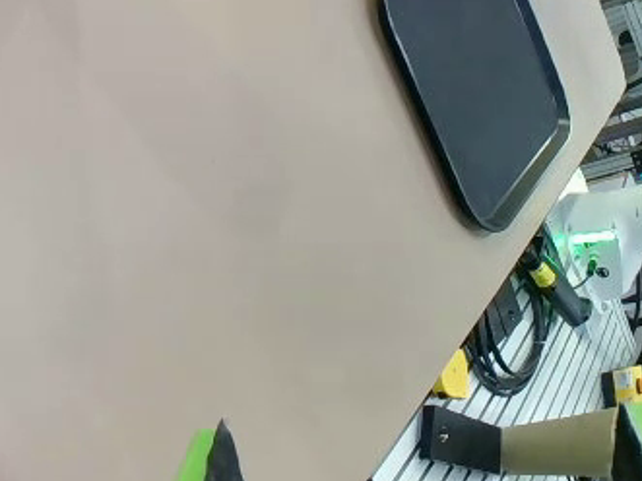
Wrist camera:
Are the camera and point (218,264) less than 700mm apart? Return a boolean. True
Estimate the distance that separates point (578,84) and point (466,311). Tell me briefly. Roughly 504mm in a straight line.
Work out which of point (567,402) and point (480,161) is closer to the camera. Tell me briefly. It's point (480,161).
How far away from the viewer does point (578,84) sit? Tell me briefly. 921mm, roughly.
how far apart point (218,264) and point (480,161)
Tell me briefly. approx 336mm
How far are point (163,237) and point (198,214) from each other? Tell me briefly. 28mm
